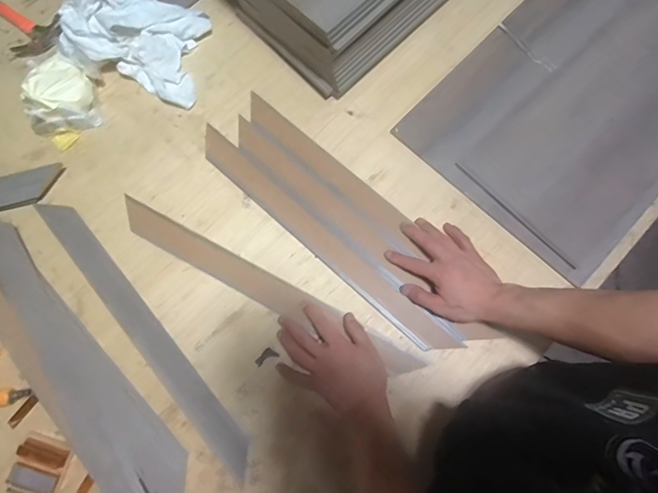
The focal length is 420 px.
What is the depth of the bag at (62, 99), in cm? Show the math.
Edge pixels: (56, 52), (77, 131)
Real size ≈ 13.0 cm
Apparent size = √((77 − 56)² + (131 − 52)²) = 82 px
Distance from the camera = focal length × real size ÷ apparent size = 420 × 13.0 ÷ 82 = 66.6 cm
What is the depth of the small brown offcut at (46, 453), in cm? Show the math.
Edge pixels: (18, 446), (66, 463)
Real size ≈ 6.8 cm
Apparent size = √((66 − 18)² + (463 − 446)²) = 51 px
Distance from the camera = focal length × real size ÷ apparent size = 420 × 6.8 ÷ 51 = 56.0 cm
